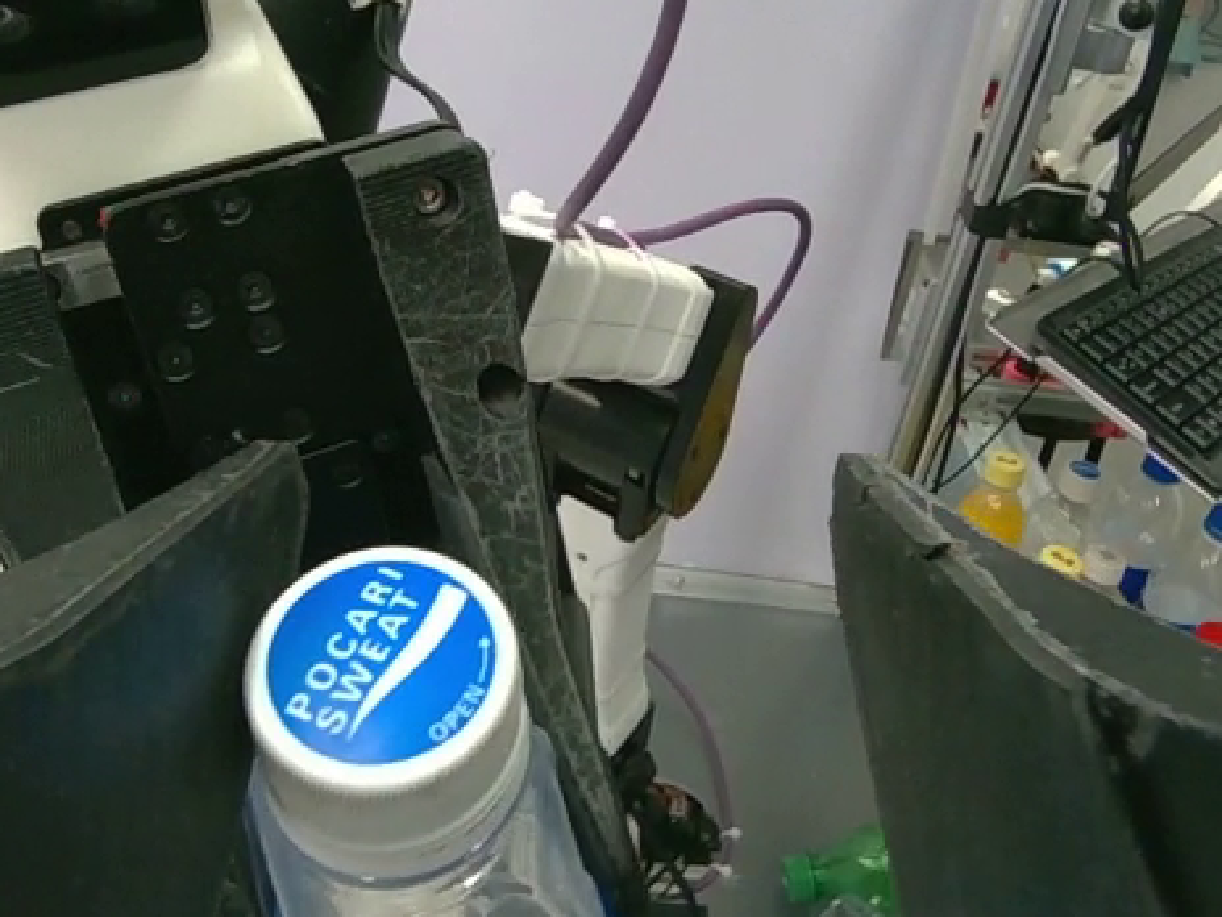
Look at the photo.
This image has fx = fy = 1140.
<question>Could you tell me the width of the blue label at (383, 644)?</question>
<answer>~2.4 cm</answer>
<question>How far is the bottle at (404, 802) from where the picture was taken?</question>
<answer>~11.4 cm</answer>
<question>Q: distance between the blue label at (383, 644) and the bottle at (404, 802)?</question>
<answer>~1.6 cm</answer>
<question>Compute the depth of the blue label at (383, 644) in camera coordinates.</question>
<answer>~12.2 cm</answer>
